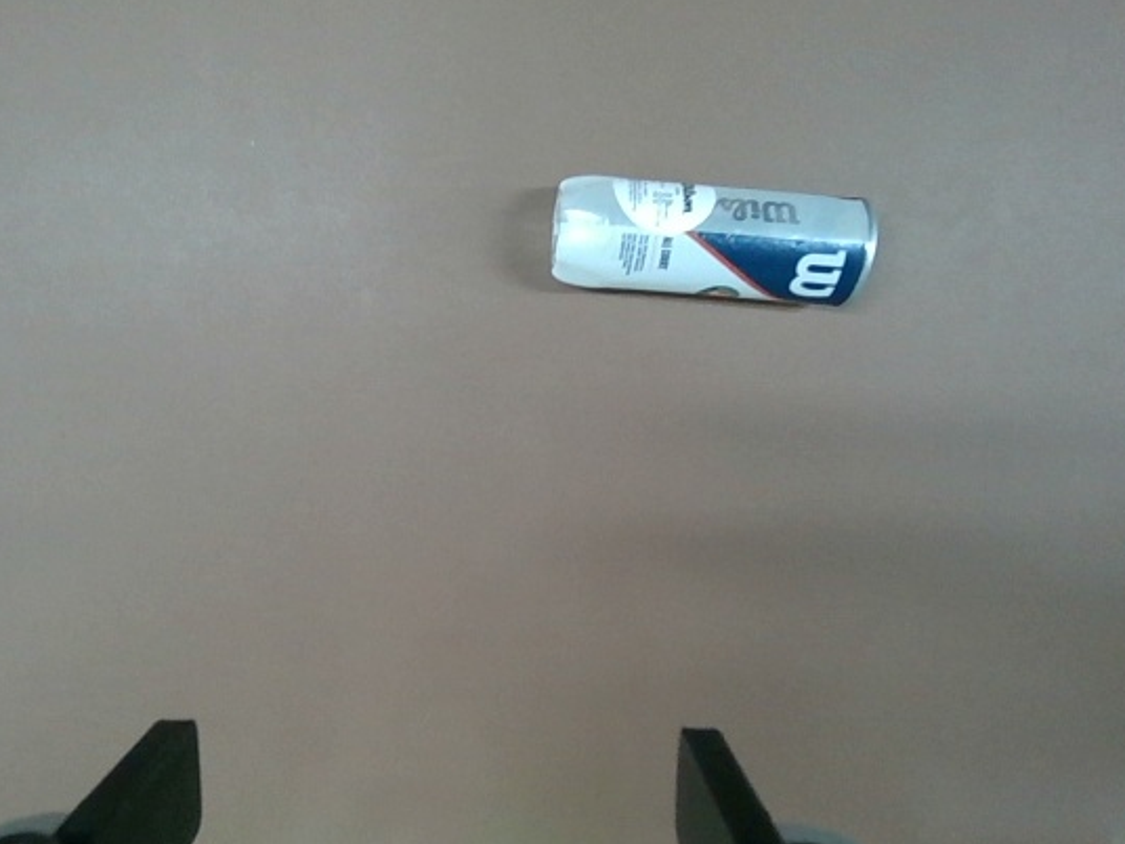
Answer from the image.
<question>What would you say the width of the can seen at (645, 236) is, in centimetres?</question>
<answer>7.1 cm</answer>
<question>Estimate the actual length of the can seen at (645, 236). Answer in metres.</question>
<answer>0.217 m</answer>
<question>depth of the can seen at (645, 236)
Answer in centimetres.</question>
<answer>54.0 cm</answer>
